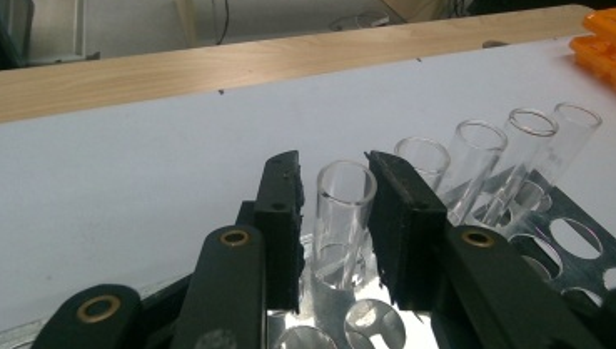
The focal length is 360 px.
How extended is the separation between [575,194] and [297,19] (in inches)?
71.10

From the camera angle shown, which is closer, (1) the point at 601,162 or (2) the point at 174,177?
(2) the point at 174,177

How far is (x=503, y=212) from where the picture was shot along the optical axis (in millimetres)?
145

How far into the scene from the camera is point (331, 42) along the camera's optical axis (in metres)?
0.41

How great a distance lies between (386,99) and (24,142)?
271 millimetres

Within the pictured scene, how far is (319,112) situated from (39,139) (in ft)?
0.65

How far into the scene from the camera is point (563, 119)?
0.432 ft

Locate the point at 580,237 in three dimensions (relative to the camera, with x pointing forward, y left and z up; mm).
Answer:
(142, -105, -25)

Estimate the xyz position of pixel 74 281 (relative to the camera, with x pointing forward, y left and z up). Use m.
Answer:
(0.174, 0.116, -0.053)

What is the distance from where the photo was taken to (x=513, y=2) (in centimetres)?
127.9

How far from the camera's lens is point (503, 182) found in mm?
139

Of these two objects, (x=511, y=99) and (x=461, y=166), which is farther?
(x=511, y=99)

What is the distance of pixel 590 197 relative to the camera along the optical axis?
26.3 cm

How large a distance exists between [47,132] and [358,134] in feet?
0.72

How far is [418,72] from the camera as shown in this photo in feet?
1.15

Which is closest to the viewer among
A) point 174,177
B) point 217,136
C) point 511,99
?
point 174,177

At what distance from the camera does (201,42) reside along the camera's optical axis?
1573 mm

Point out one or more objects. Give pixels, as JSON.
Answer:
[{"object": "clear tube", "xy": [344, 216]}]
